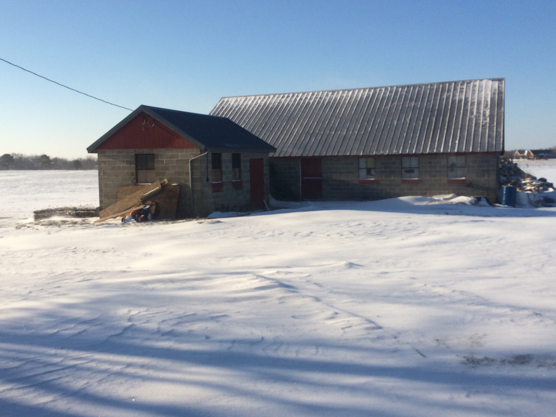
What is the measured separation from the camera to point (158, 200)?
18758 mm

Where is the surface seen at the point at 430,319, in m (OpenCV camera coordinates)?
(1.87, 1.35, 6.27)

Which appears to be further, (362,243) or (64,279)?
(362,243)

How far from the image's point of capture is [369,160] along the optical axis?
25.0 m

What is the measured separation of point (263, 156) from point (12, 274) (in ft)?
50.6

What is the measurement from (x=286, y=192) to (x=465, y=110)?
9.93 m

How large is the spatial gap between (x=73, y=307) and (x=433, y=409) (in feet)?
16.0

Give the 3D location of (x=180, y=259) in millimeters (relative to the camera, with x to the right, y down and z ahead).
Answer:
(-2046, 1062, 10727)

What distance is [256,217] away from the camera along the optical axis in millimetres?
18700

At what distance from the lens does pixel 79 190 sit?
39803 mm

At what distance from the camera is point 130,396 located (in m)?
4.40

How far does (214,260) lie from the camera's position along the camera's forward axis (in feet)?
34.0

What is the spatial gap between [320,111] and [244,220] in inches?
531

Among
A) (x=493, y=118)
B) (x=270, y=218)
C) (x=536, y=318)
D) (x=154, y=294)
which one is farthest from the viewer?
(x=493, y=118)

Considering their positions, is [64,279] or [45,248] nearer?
[64,279]

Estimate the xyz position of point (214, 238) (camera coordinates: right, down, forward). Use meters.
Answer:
(-1.72, 0.80, 13.75)

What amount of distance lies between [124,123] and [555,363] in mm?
17426

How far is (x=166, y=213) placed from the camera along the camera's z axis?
18.8 meters

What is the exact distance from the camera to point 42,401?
4.35 metres

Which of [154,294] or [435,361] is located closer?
[435,361]

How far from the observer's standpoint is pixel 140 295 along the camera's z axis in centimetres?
749

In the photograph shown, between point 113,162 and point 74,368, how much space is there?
16.0m

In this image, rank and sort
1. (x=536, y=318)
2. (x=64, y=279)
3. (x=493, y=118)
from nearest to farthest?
(x=536, y=318) < (x=64, y=279) < (x=493, y=118)
